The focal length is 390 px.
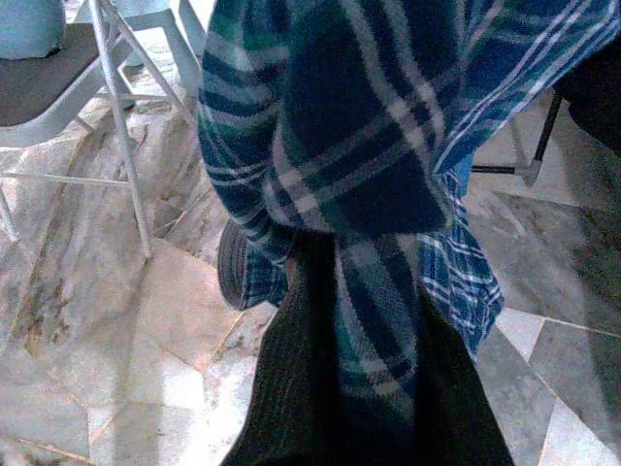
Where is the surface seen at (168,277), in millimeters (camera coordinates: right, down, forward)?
(-337, 116, 936)

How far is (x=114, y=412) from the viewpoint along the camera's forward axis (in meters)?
0.79

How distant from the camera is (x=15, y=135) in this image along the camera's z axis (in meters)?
0.66

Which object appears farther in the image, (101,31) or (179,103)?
(179,103)

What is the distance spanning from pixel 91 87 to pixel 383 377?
34.21 inches

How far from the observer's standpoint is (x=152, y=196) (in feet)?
3.54

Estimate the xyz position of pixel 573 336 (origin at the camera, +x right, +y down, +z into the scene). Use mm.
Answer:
(508, 208, 759)

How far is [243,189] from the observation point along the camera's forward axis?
8.2 centimetres

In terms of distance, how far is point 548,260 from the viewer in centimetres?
84.4

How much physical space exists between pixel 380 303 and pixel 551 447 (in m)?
0.81

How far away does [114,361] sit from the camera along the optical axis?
2.773 ft

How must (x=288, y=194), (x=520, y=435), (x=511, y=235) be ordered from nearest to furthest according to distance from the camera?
(x=288, y=194) → (x=520, y=435) → (x=511, y=235)

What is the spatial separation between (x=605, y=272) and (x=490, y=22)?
96.0 cm

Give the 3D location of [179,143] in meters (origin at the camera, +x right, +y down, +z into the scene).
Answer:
(-0.389, -0.254, 1.179)

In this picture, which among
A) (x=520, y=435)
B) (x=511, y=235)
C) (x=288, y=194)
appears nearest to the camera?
(x=288, y=194)

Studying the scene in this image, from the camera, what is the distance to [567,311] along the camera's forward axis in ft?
2.58

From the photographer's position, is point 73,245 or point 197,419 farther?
point 73,245

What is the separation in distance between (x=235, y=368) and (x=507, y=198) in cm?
72.7

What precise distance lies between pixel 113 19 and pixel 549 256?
3.361 ft

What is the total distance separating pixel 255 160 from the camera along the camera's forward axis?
75 mm

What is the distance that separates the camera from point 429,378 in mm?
61

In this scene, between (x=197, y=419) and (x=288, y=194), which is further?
(x=197, y=419)
